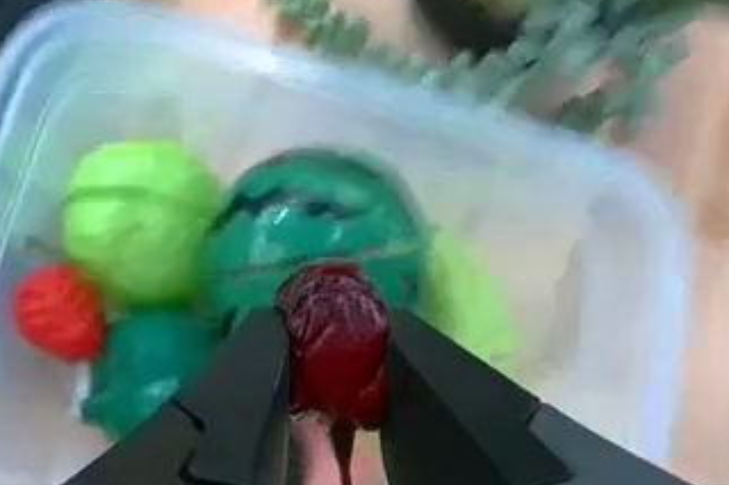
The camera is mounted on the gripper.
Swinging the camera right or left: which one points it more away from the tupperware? Right.
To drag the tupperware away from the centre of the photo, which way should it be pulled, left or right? Left.
